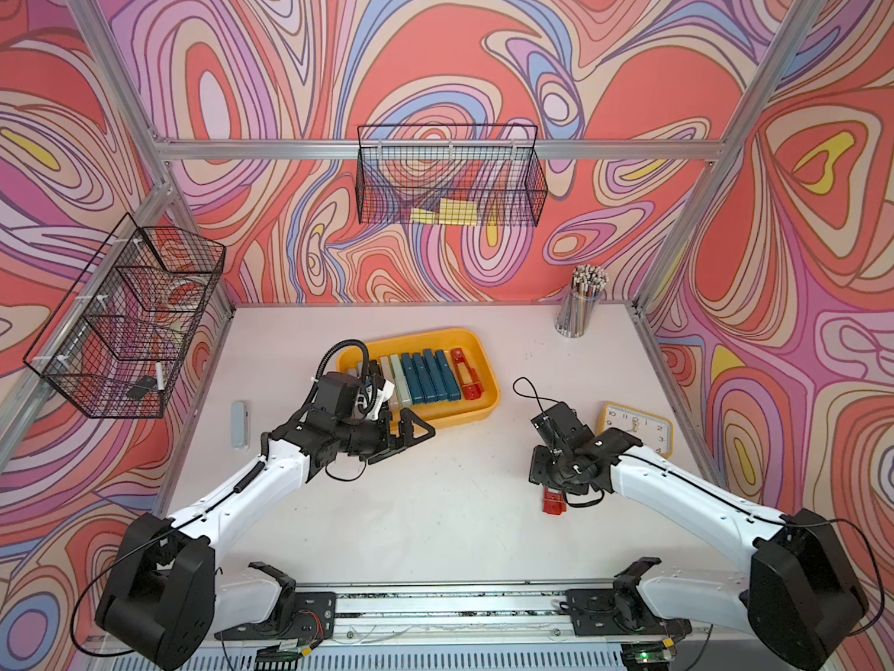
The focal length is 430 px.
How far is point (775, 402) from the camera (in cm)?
80.4
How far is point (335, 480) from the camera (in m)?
0.715
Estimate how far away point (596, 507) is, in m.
0.676
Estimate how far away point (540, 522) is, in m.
0.858
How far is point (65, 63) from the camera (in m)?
0.704
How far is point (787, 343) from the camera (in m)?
0.777
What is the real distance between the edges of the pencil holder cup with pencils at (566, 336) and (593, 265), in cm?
19.9
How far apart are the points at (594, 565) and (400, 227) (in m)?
0.852
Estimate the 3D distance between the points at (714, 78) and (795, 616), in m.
0.904
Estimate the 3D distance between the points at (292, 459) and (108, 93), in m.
0.771
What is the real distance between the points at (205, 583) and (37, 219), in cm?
59.5
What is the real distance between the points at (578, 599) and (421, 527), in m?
0.301
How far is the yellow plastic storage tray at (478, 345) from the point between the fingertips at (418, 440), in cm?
34.3
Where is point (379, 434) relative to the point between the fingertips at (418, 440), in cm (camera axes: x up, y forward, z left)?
2.5, -7.3, 6.7
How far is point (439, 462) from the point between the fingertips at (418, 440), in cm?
16.1
